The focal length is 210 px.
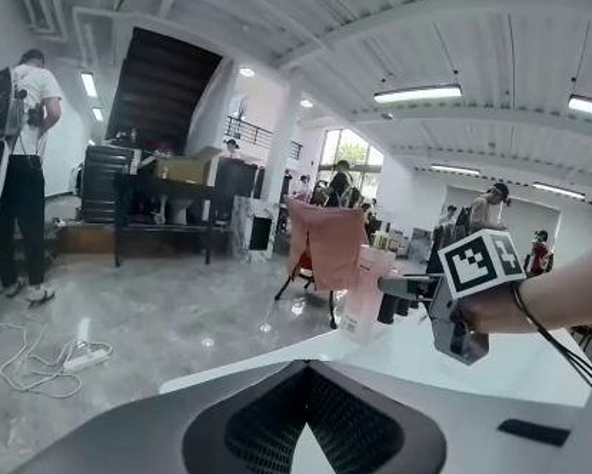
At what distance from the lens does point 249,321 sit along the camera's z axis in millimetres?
1418

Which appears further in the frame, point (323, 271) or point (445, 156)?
point (445, 156)

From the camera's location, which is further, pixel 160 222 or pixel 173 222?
pixel 173 222

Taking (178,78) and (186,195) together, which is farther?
(178,78)

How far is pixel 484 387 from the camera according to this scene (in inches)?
30.93

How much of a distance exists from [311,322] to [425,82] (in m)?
3.420

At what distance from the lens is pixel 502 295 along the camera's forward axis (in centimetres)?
18.6

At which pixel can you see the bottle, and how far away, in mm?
(359,301), 398 mm

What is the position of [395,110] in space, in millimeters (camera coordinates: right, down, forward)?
(1733, -2260, 3348)

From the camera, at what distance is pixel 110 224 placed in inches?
81.38

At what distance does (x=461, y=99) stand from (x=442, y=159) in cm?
214.4

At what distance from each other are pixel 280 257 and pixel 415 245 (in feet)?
14.534

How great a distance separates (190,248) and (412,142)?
511.3 cm

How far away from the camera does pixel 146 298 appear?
137.7 centimetres

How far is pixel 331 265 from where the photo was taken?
1477 millimetres

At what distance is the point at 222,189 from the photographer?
3.045 m

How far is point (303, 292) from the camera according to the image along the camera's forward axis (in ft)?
6.873

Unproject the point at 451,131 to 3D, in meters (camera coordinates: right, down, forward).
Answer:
(2.944, -2.084, 3.394)
